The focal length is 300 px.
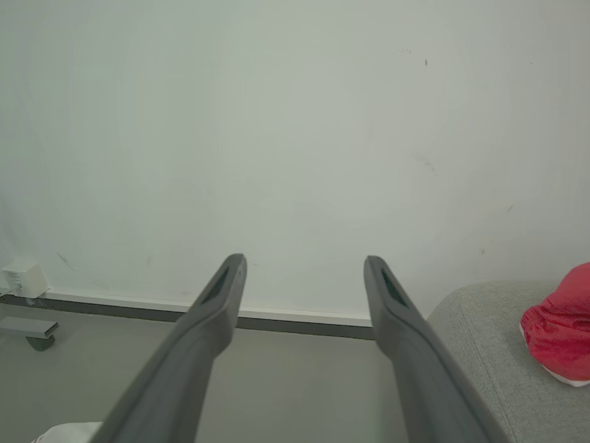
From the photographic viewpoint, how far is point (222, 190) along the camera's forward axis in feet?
2.110

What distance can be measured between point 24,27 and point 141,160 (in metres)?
0.322

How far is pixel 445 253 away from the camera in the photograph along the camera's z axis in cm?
59.8

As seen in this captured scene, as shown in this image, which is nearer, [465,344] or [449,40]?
[465,344]

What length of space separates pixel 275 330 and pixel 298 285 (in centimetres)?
16.2

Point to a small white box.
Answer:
(24, 277)

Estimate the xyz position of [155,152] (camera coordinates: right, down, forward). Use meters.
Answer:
(-0.290, -0.141, 0.640)

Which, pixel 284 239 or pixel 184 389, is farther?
pixel 284 239

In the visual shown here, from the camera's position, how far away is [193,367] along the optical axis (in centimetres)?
6.7

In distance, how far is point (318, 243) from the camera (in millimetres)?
648

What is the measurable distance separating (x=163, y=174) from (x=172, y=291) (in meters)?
0.317

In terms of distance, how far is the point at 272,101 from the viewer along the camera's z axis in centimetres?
55.5

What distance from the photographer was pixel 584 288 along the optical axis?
0.708ft

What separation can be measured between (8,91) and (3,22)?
134mm

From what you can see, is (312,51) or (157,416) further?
(312,51)

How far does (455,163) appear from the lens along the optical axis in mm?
529

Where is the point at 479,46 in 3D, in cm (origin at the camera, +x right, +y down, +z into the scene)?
(28.3, -27.0, 45.8)

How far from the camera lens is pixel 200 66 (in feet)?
1.831
